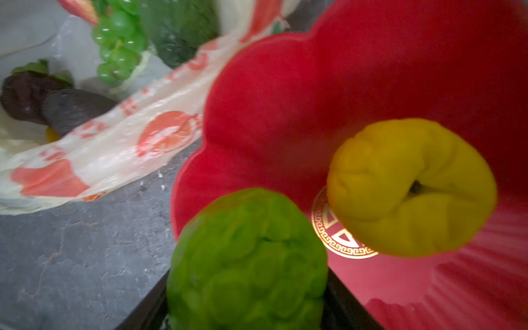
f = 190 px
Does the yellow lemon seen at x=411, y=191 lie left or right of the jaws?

right

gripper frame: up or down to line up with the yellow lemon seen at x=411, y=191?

up

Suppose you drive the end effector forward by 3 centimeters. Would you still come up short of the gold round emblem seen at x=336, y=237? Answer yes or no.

yes

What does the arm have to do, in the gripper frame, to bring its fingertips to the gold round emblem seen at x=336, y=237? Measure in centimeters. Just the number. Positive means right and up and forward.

(6.9, -2.8, 4.6)

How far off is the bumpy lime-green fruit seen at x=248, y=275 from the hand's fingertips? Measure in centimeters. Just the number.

3.5

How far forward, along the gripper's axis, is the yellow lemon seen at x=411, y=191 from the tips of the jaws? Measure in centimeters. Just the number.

1.0

